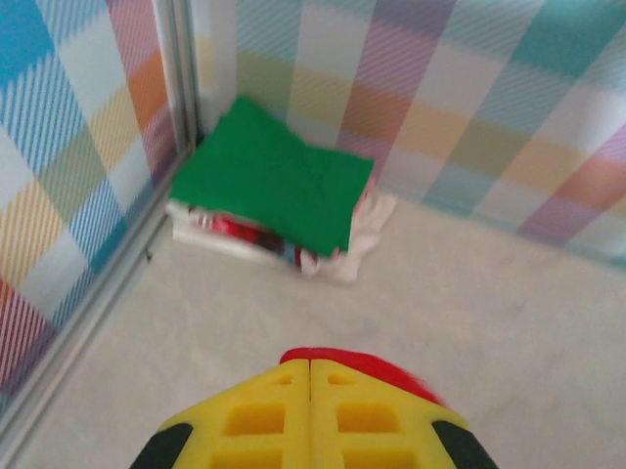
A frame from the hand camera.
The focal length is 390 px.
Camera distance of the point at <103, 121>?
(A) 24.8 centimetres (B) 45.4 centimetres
(B)

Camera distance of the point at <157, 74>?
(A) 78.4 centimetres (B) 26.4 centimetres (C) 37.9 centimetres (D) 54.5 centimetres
(D)

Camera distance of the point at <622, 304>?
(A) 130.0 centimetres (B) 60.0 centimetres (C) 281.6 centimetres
(B)

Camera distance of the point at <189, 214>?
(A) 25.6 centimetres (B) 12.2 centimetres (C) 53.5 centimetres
(C)

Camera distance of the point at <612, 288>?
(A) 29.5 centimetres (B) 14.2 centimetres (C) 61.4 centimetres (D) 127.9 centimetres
(C)

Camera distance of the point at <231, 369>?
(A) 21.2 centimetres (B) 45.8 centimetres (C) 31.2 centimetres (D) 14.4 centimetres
(B)

